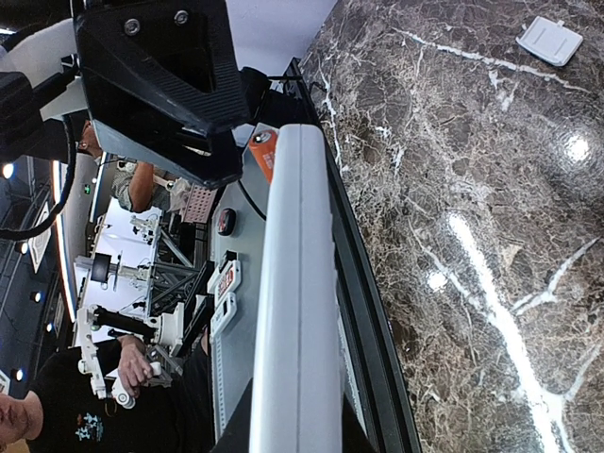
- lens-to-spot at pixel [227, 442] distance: 0.057 m
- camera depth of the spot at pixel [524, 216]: 0.177 m
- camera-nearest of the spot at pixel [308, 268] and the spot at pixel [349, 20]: the spot at pixel [308, 268]
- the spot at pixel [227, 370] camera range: 0.587 m
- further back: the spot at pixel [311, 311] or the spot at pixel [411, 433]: the spot at pixel [411, 433]
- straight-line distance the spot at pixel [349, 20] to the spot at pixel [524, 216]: 0.448 m
